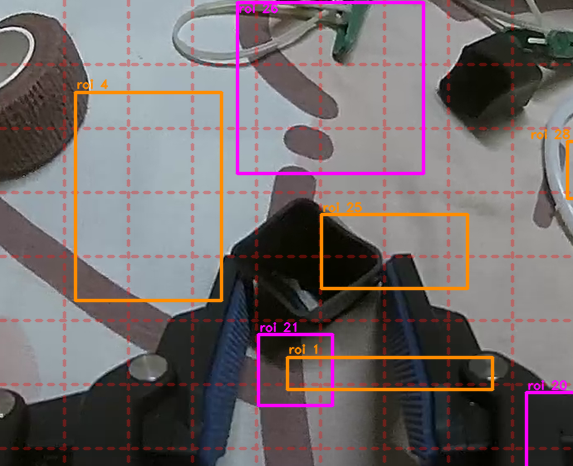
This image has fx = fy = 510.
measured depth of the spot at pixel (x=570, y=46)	16 centimetres
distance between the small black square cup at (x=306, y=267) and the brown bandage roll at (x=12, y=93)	9 centimetres
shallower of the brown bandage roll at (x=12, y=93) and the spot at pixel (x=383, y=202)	The brown bandage roll at (x=12, y=93)
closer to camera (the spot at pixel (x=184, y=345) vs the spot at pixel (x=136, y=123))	The spot at pixel (x=184, y=345)
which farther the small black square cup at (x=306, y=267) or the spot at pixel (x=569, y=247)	The spot at pixel (x=569, y=247)
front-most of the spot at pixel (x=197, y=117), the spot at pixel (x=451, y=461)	The spot at pixel (x=451, y=461)
